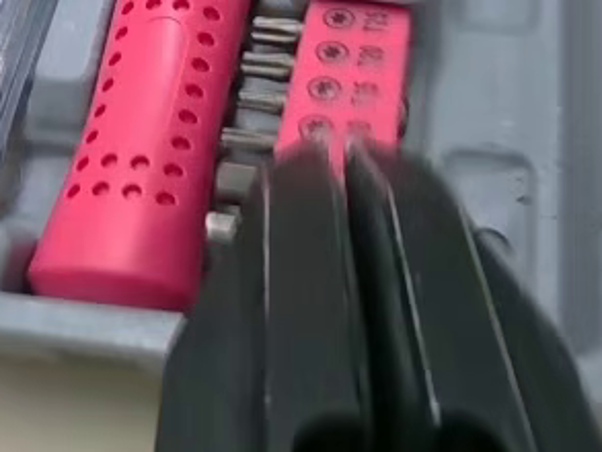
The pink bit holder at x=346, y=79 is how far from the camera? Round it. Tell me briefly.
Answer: Along the camera's viewing axis, the pink bit holder at x=346, y=79 is 5 in out.
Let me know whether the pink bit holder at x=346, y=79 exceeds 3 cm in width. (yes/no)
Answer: No
